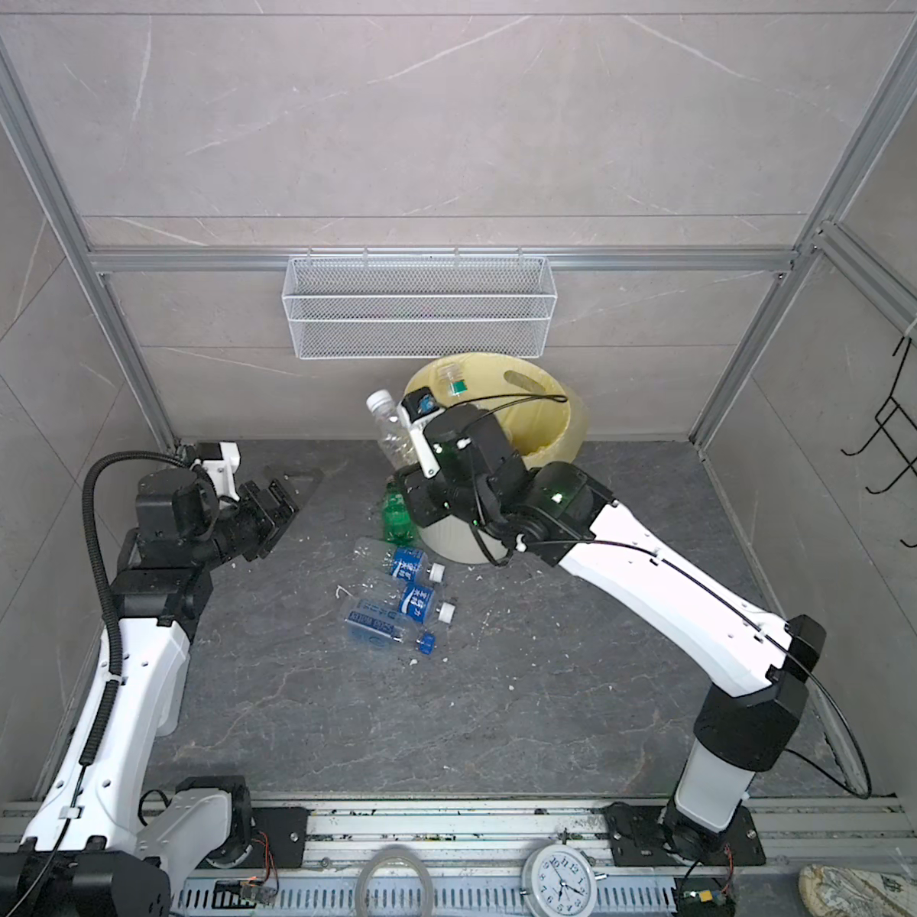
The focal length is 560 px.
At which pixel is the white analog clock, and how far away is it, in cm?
(560, 879), 68.7 cm
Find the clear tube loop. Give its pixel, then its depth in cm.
(383, 851), 76.0 cm
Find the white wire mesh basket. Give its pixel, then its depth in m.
(319, 309), 0.908 m
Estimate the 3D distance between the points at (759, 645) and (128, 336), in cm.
109.2
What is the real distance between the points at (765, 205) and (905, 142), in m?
0.171
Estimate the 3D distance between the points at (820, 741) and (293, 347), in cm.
102.9
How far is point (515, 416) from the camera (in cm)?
102.1
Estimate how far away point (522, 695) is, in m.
0.881
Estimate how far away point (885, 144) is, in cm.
79.6
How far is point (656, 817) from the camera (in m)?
0.763
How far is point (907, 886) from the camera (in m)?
0.688
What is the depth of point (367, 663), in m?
0.908
